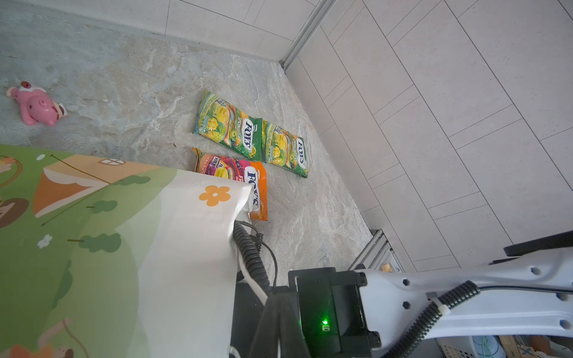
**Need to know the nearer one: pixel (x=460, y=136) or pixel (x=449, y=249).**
pixel (x=460, y=136)

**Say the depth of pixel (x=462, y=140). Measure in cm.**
55.1

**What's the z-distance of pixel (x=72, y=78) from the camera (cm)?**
34.1

